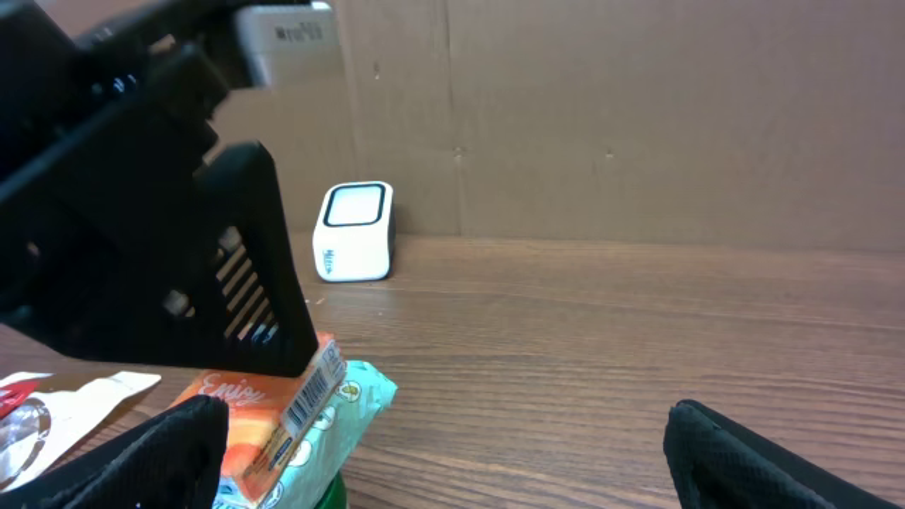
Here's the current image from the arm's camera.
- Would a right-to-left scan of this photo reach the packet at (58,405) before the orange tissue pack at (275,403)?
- No.
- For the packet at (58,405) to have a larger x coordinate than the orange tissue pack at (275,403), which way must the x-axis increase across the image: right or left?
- Left.
